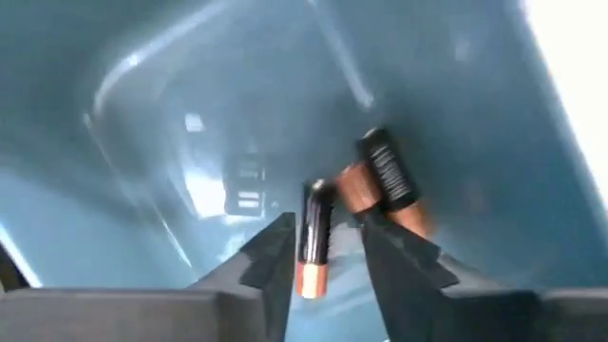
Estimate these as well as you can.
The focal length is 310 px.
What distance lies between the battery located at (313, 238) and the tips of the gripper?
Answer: 2.2 cm.
